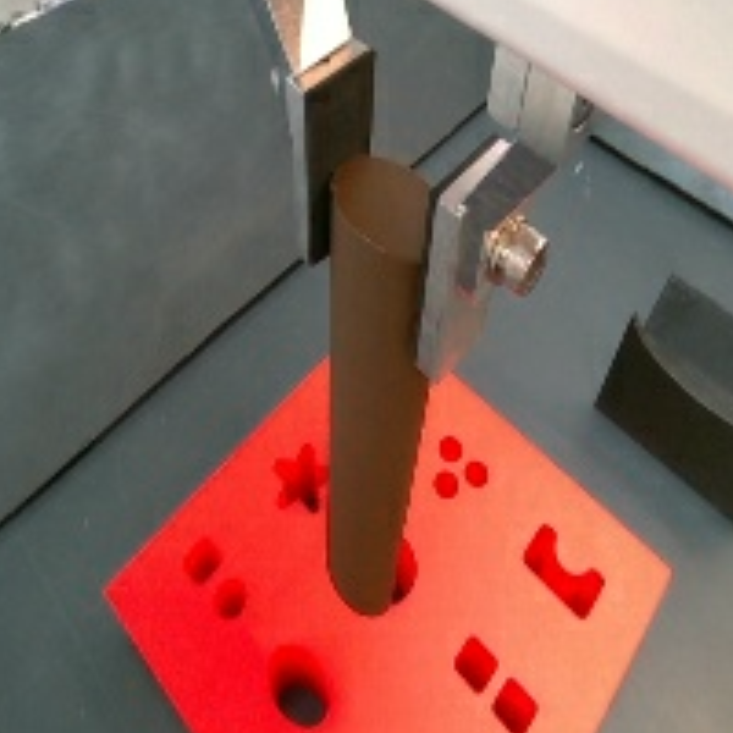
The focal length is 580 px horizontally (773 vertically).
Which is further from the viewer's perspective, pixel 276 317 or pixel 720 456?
pixel 276 317

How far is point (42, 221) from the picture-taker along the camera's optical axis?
15.43 inches

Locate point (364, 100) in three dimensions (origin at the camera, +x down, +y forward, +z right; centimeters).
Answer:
(-4.9, 14.3, -0.1)

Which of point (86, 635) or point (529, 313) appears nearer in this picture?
point (86, 635)

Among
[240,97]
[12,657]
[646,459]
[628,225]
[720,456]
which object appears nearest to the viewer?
[12,657]

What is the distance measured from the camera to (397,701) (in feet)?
0.943

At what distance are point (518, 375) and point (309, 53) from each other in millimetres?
358

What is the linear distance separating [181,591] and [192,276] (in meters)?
0.205

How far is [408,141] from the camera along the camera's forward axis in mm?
569

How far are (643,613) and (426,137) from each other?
396mm

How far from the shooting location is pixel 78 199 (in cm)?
40.5

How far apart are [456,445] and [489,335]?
131mm

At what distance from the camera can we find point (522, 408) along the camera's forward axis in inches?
17.45

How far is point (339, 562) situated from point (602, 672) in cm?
16.4

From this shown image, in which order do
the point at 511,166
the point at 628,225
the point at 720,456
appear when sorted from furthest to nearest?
the point at 628,225 > the point at 720,456 > the point at 511,166

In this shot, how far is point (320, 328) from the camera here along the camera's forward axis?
47.7 cm

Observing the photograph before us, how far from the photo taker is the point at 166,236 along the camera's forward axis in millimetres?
441

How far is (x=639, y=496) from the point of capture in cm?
40.8

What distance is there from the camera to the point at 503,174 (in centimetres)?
10.9

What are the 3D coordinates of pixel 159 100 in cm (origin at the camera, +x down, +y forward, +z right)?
(-15.2, 43.9, -15.8)

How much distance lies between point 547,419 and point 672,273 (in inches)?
7.24

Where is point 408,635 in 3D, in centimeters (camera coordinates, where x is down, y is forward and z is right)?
(10.9, 30.4, 2.3)

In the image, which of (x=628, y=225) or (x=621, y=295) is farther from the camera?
(x=628, y=225)
